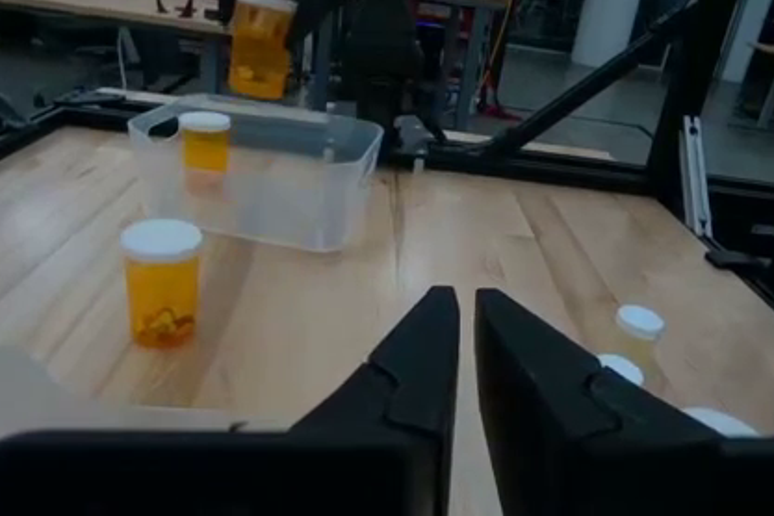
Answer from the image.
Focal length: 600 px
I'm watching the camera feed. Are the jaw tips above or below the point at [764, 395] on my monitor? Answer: above
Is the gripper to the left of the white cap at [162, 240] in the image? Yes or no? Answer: no
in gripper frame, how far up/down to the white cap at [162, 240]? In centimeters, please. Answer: 7.7 down
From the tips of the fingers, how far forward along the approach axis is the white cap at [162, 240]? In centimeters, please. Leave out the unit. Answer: 23.0
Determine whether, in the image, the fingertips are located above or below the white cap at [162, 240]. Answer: below
